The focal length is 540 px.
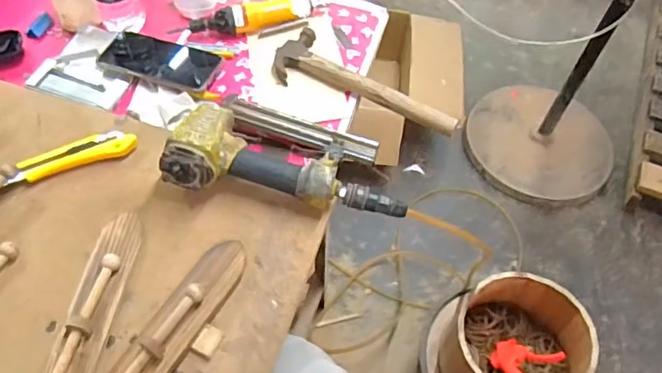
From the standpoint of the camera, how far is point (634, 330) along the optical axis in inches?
46.55

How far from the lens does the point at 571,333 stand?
0.853 m

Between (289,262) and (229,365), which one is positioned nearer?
(229,365)

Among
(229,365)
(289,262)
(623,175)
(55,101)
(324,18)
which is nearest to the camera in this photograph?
(229,365)

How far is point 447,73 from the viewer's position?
4.270 ft

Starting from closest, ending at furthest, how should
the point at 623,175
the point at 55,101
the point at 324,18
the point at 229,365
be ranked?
the point at 229,365 → the point at 55,101 → the point at 324,18 → the point at 623,175

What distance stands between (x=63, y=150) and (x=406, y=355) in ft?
2.632

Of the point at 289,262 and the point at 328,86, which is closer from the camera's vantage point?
the point at 289,262

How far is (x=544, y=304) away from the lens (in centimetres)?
87.0

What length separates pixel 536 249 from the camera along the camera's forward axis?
1289 mm

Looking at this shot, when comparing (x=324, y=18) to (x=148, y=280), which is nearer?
(x=148, y=280)

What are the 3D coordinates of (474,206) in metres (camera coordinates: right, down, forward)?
(0.366, 0.052, 1.378)

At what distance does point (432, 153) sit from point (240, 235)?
3.047 ft

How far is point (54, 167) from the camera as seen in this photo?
63.4 centimetres

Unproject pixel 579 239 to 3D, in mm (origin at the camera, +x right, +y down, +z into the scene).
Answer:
(597, 128, 1293)

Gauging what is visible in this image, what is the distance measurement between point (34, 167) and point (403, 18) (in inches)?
42.47

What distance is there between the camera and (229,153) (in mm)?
608

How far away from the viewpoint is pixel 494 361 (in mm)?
891

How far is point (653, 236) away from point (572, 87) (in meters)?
0.422

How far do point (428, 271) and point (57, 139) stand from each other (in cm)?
86.9

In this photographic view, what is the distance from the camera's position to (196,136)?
0.597 meters

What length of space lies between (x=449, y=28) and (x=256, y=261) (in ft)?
2.985

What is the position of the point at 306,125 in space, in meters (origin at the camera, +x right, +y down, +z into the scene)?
(-0.031, -0.077, 0.683)
